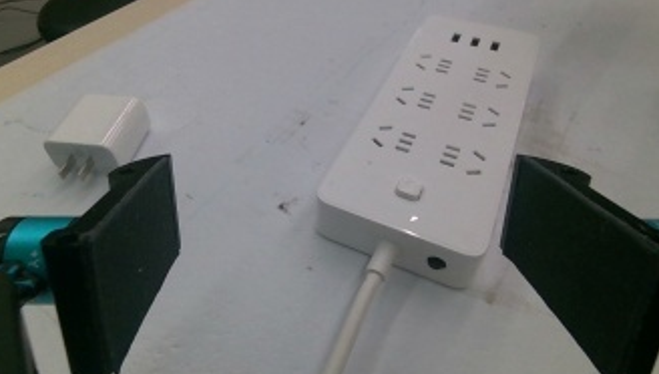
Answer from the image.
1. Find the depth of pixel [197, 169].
Approximately 10.8 in.
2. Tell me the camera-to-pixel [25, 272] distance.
Approximately 2.8 in.
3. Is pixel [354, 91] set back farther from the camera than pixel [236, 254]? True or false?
True.
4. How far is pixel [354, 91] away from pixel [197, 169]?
Approximately 5.2 in.
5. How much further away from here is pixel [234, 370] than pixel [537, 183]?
Approximately 3.7 in.
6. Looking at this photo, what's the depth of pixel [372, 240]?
Approximately 8.7 in.
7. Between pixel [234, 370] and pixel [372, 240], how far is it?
Approximately 3.5 in.
